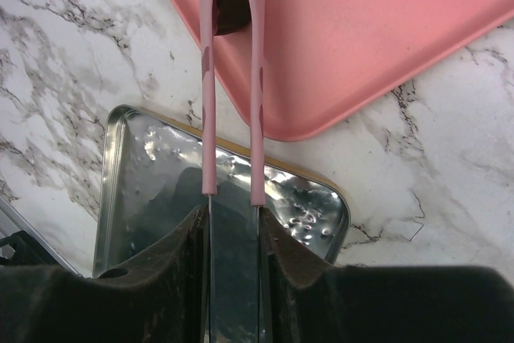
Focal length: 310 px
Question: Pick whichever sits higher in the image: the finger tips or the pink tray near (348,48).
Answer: the pink tray near (348,48)

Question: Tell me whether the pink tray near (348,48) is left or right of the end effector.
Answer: right

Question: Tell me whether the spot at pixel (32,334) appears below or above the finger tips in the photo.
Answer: below

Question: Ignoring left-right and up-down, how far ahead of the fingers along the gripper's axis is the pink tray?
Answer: approx. 7.2 cm

